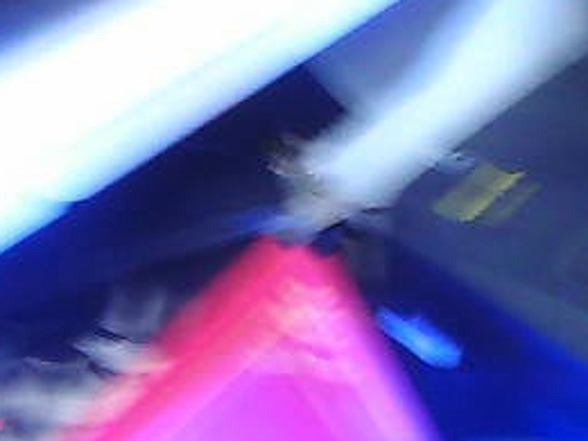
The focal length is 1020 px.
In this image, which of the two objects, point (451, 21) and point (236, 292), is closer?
point (236, 292)

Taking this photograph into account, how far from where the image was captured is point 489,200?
76.4 centimetres

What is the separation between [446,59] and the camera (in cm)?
83.4

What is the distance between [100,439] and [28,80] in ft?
0.716

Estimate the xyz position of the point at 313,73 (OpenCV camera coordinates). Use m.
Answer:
(0.014, -0.107, 0.750)

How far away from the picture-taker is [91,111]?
533 millimetres

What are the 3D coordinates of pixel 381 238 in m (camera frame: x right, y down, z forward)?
(0.066, 0.014, 0.770)

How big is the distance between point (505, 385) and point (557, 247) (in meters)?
0.109

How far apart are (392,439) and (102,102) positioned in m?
0.312

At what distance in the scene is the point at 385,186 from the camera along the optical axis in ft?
2.688

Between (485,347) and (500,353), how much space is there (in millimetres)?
15

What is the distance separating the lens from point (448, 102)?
849 millimetres

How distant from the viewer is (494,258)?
721 millimetres

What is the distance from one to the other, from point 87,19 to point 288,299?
221 mm

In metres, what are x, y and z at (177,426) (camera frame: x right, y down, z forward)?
(-0.069, 0.122, 0.616)

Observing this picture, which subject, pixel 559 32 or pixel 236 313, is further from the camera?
pixel 559 32

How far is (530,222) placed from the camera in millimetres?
743

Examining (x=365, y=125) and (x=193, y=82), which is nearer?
(x=193, y=82)

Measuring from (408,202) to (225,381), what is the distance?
22.2 centimetres

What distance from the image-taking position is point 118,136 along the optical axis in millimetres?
564

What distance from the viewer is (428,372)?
81.1cm
